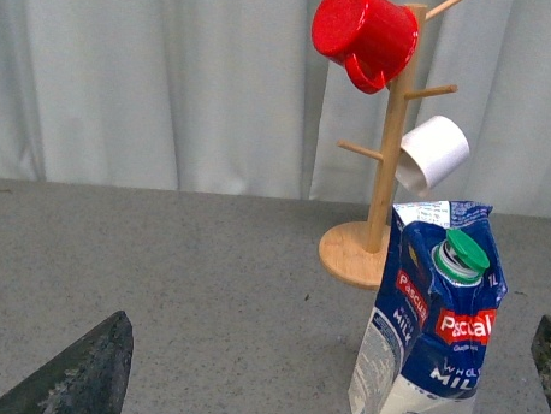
[request] Estimate the camera's range to point <472, 276>. I need it in centimeters. Answer in JSON.
[reply] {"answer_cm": 27.1}
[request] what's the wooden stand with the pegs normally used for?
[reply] hanging mugs
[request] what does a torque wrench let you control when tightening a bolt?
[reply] how tight it gets
[request] So how far away from us is point <173, 10> in this picture? I need it in centimeters. Answer in JSON.
[reply] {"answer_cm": 62.2}
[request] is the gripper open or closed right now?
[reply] wide open
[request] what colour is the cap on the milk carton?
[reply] the cap is green.
[request] Depth estimate for the milk located at <430, 331>, please. I need it in centimeters. Answer in JSON.
[reply] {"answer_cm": 27.7}
